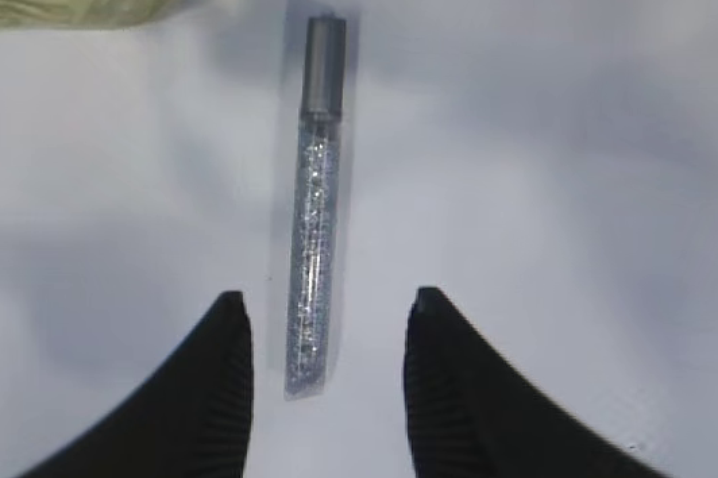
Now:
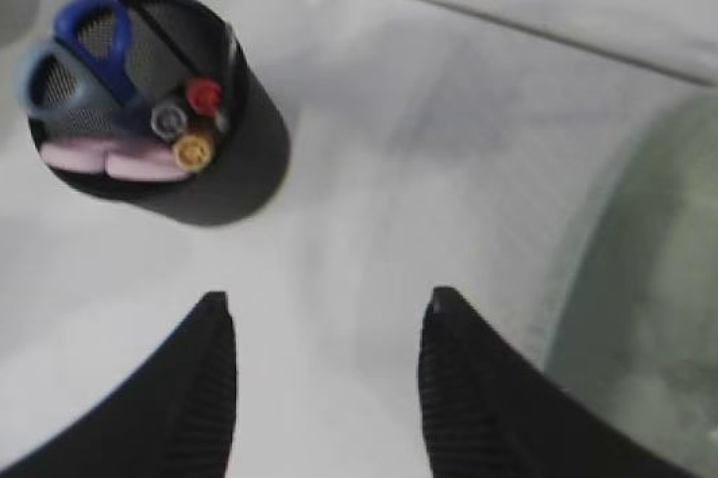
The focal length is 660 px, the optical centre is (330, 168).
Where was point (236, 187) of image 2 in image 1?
out of view
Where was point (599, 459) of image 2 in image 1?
on the gripper
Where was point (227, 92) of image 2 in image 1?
out of view
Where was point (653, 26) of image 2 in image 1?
out of view
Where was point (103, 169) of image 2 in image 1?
out of view
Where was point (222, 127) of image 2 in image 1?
out of view
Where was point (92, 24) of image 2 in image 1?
out of view
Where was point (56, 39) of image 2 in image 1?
out of view
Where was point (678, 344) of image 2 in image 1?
out of view
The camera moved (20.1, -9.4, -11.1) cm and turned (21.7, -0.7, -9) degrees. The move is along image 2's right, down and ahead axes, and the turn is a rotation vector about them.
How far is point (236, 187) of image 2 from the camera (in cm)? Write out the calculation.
In image 1: out of view, so can't triangulate
Depth ~ 26.4 cm
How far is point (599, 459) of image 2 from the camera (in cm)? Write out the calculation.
In image 1: it moves with the camera, so can't triangulate
Depth ~ 6.9 cm
